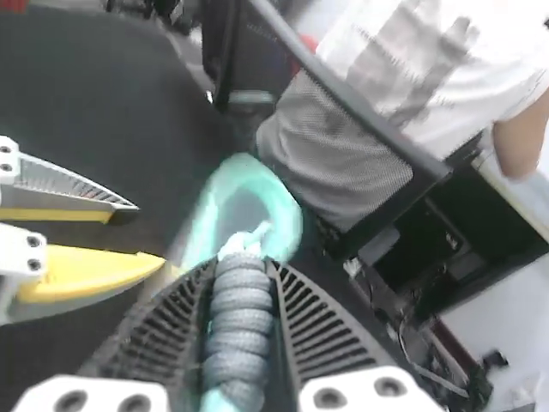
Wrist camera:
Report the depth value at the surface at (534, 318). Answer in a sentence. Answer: Looking through the camera, the surface at (534, 318) is about 1460mm away.
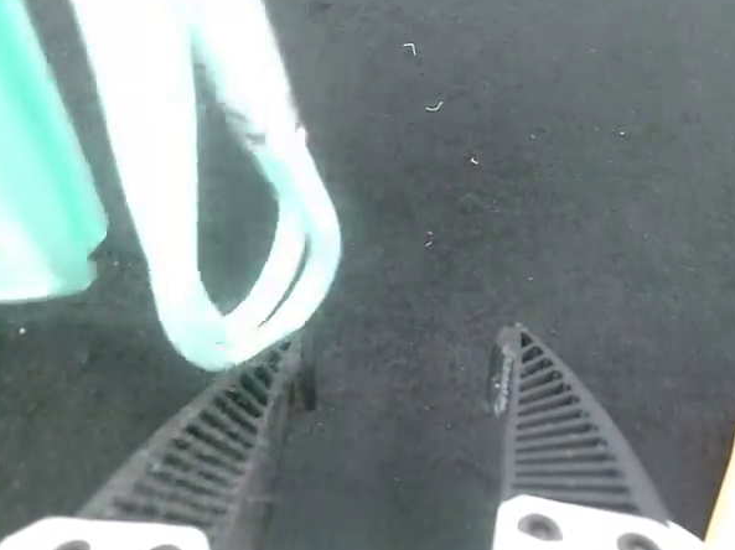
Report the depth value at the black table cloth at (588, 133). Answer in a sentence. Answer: Looking through the camera, the black table cloth at (588, 133) is about 232mm away.
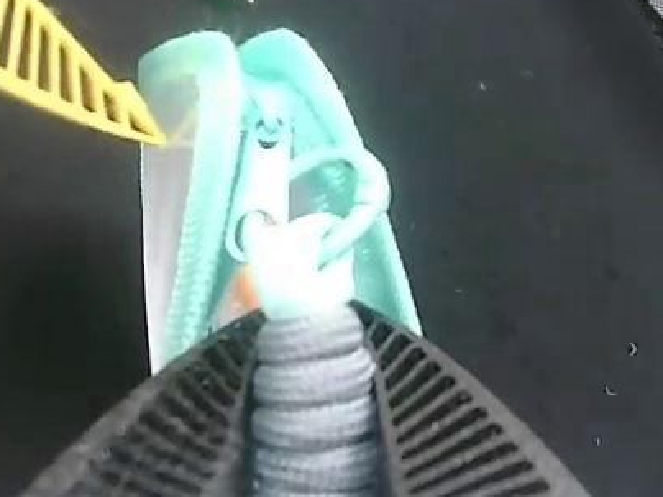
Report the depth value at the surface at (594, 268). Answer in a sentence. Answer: Looking through the camera, the surface at (594, 268) is about 439mm away.
